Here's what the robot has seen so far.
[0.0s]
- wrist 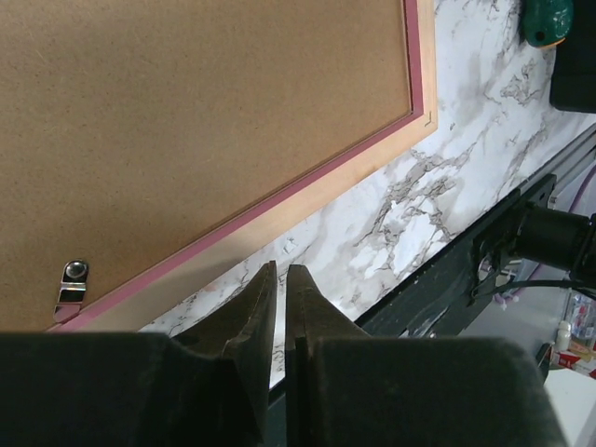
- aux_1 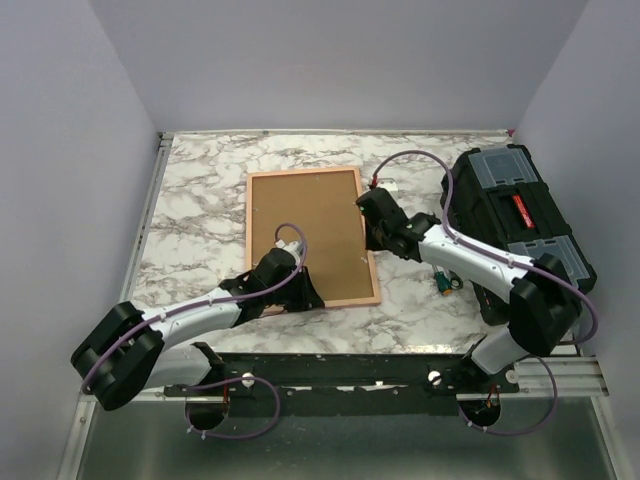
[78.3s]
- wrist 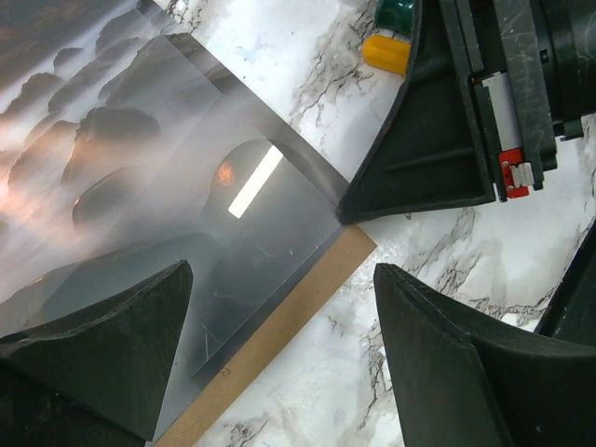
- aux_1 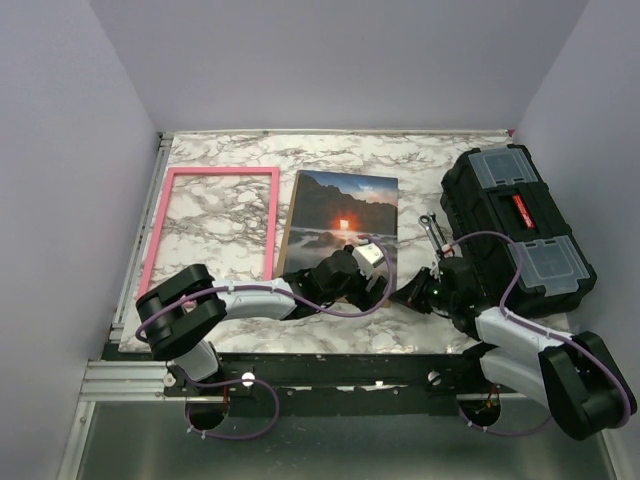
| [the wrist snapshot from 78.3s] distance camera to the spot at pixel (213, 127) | 0.22 metres |
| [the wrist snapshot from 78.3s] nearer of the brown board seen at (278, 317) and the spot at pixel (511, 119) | the spot at pixel (511, 119) |
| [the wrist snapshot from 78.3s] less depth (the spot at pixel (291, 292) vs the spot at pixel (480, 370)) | the spot at pixel (480, 370) |
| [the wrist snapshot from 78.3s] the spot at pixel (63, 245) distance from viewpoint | 0.19 metres |
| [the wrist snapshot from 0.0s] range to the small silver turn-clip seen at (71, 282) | 0.12 metres |
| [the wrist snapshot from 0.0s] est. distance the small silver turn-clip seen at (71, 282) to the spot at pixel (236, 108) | 0.09 metres |
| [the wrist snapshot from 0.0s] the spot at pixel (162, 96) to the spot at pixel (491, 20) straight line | 0.27 metres |
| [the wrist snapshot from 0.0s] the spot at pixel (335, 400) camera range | 0.03 metres |
